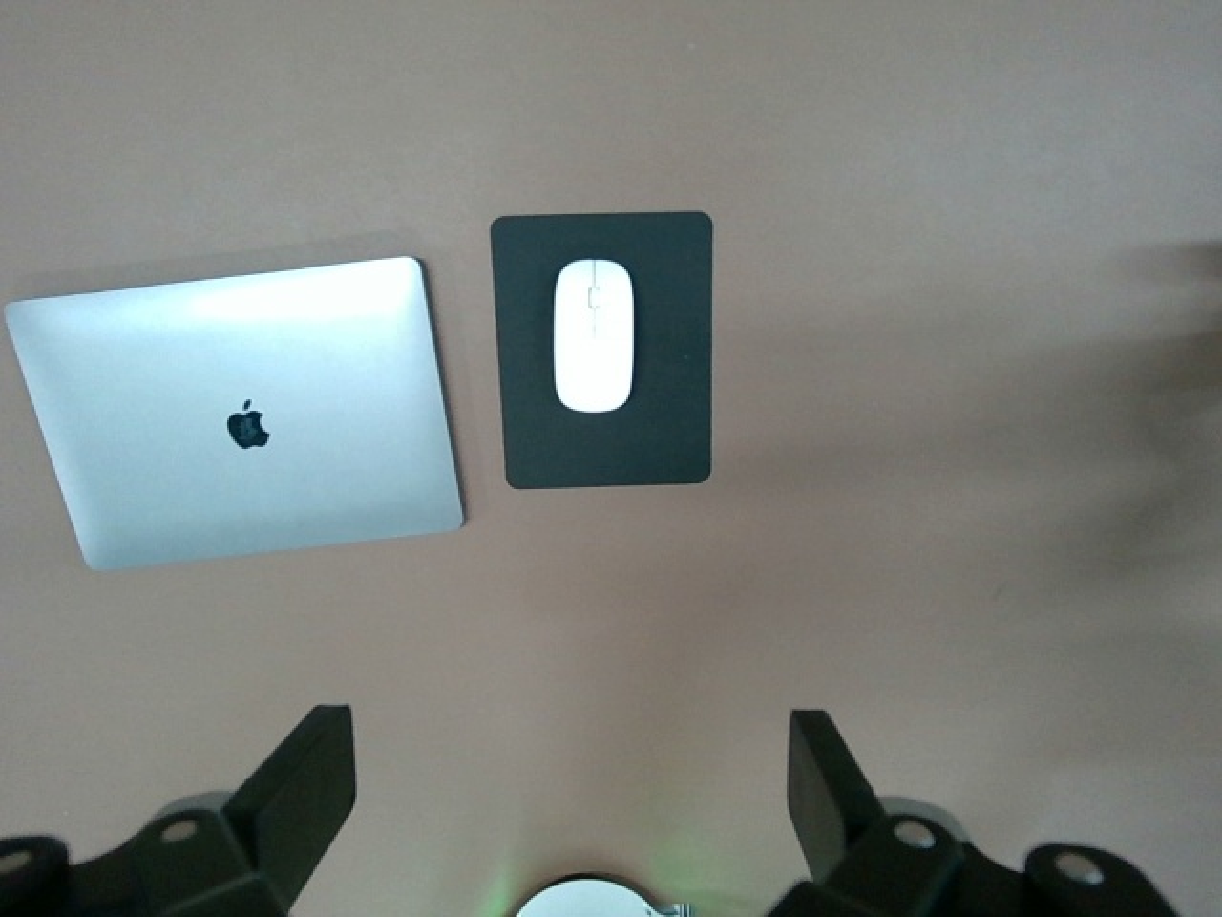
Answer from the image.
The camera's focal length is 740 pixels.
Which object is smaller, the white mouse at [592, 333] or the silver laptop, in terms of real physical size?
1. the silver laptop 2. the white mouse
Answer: 2.
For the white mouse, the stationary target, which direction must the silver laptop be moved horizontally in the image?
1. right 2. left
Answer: 1.
